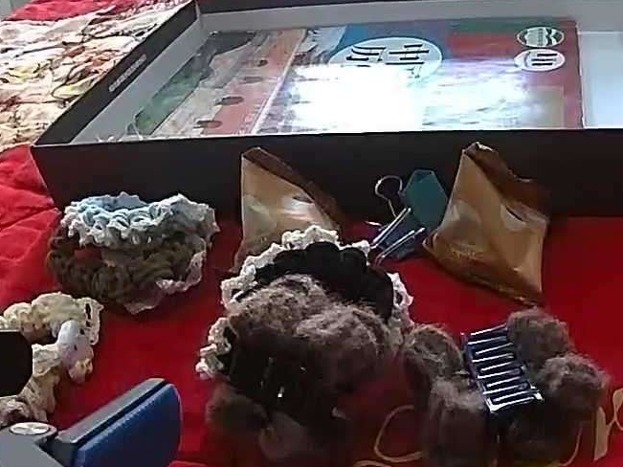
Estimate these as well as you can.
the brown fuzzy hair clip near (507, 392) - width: 53 mm
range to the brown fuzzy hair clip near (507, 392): 192 mm
